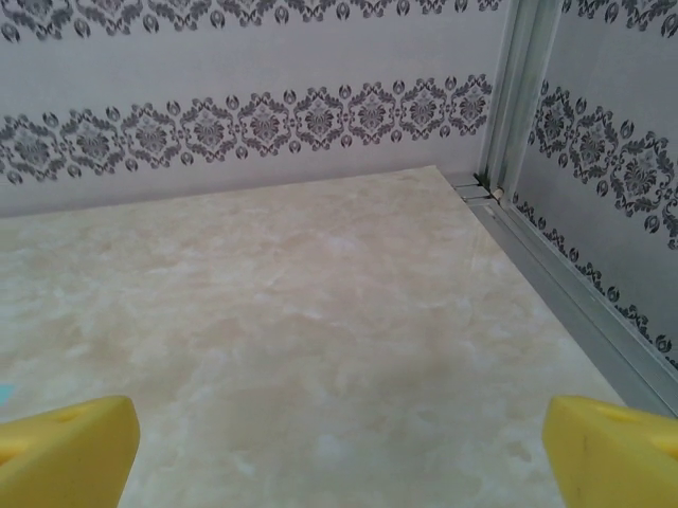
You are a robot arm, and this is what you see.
point column 229, row 126 z distance from camera: 0.428 m.
camera proximity point column 368, row 50 vs point column 92, row 351: Point column 92, row 351.
estimated depth of point column 230, row 266: 0.373 m.
point column 250, row 333-point column 435, row 116 closer to camera: Point column 250, row 333.
distance point column 250, row 333 to point column 92, row 351: 0.114 m.
point column 435, row 116 / point column 262, row 101 distance: 0.185 m.
point column 262, row 101 depth: 0.417 m.
